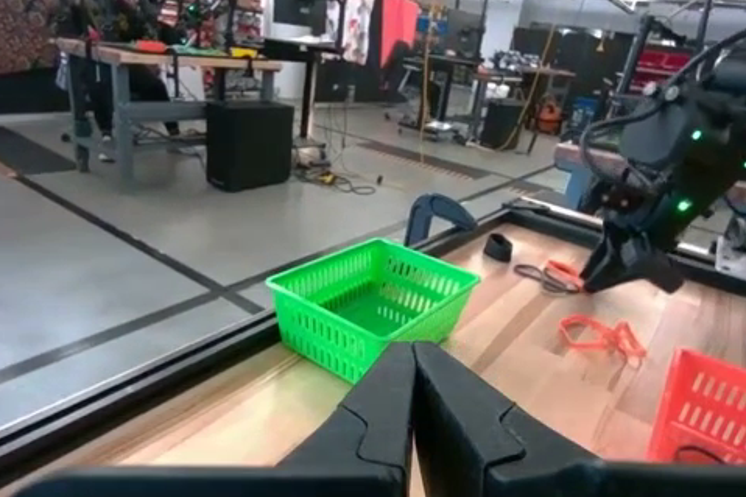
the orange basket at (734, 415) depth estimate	35 cm
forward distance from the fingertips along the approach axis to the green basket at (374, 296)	35 cm
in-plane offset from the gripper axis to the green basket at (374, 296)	left 1 cm; down 13 cm
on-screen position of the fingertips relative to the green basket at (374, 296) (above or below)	below
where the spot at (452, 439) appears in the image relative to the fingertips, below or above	below
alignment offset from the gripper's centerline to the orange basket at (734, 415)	right 24 cm; down 15 cm
